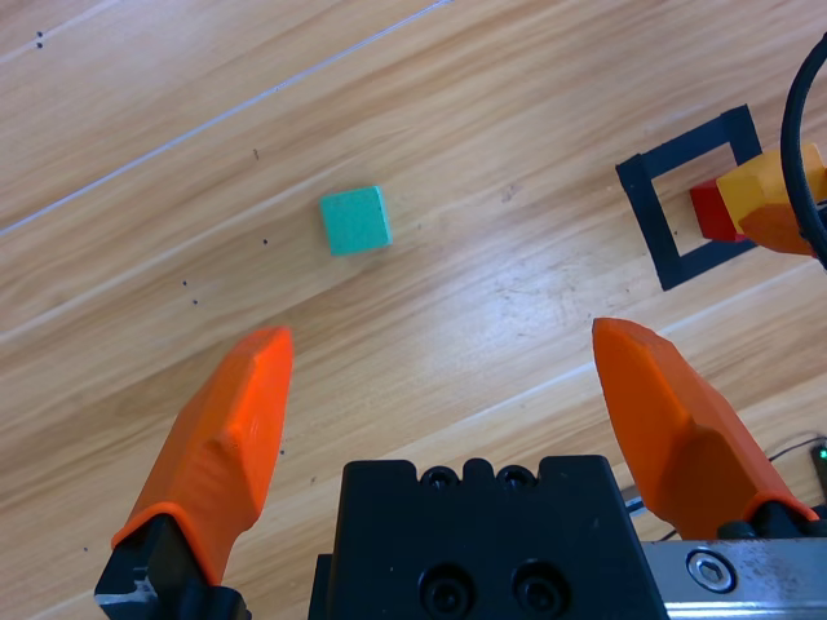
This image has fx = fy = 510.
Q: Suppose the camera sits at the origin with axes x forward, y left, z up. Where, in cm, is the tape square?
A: 37.2, -20.2, 8.8
